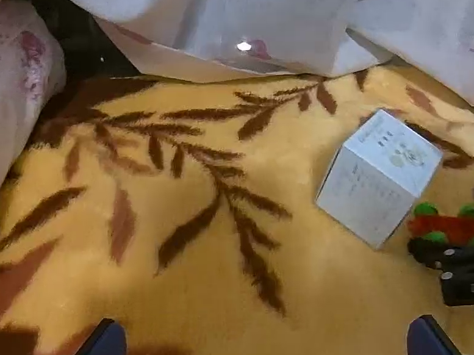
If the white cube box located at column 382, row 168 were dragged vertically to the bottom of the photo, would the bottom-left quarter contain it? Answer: no
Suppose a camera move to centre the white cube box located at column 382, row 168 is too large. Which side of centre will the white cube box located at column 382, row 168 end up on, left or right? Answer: left
